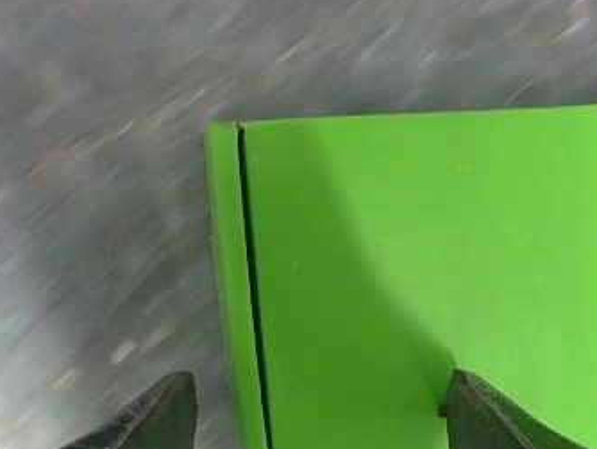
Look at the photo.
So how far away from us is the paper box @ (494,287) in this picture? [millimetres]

147 millimetres

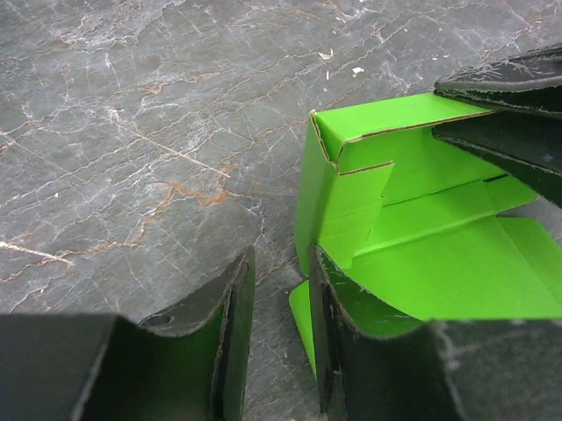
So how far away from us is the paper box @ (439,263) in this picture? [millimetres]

180 millimetres

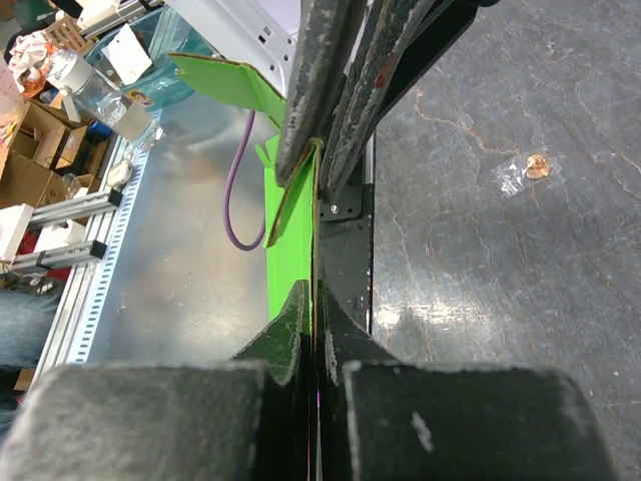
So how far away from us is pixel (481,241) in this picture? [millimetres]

422 millimetres

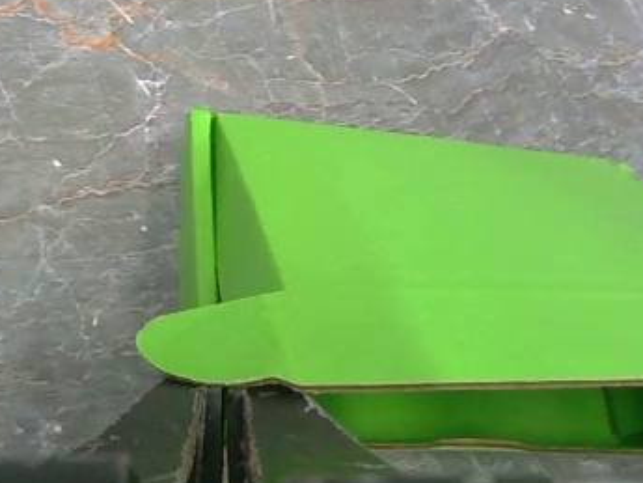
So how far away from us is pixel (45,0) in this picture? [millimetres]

210 millimetres

